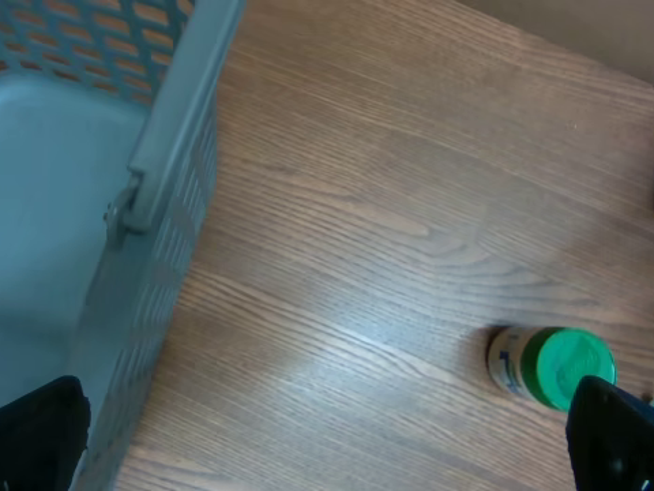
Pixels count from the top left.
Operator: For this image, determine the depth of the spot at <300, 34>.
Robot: 46.7cm.
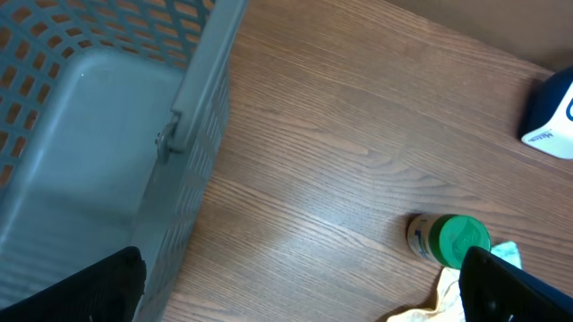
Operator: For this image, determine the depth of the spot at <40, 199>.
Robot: 38.5cm.
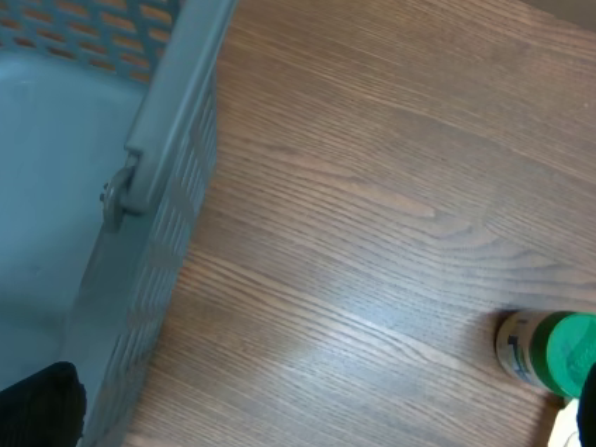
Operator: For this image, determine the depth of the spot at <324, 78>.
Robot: 45.8cm.
